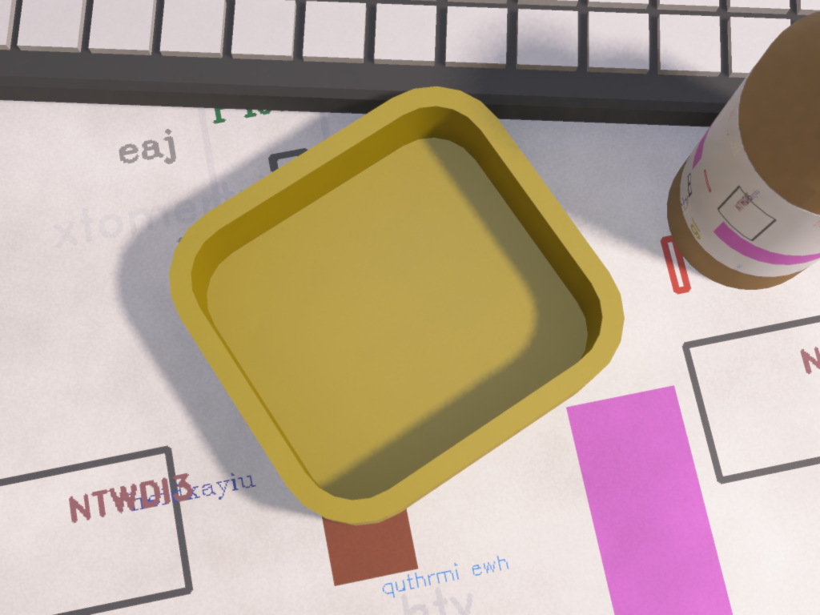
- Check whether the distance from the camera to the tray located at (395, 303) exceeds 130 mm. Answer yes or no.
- yes
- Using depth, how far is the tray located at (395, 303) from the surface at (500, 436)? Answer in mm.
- 50 mm
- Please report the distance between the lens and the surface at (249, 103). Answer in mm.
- 296 mm
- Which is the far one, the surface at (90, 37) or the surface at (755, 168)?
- the surface at (90, 37)
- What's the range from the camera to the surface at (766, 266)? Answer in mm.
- 268 mm
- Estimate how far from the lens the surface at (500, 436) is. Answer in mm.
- 258 mm
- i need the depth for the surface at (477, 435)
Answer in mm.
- 258 mm
